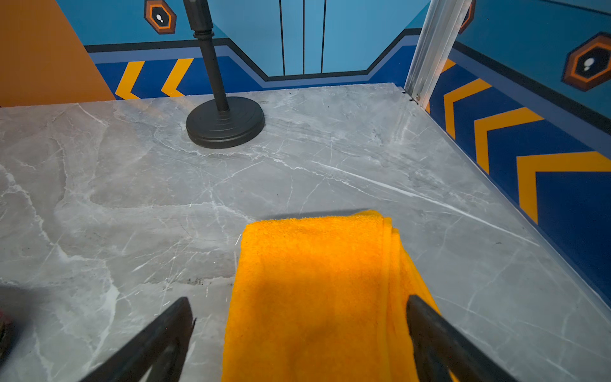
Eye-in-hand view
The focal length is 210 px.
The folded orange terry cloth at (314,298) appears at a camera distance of 137 millimeters.
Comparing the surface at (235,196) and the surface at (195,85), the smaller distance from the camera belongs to the surface at (235,196).
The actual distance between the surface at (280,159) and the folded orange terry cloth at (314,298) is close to 178 millimeters.
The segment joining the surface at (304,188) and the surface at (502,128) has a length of 294 millimeters.
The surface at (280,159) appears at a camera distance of 280 millimeters.
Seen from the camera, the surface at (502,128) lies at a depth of 300 millimeters.
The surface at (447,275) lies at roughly 182 millimeters from the camera.
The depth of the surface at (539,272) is 183 millimeters.
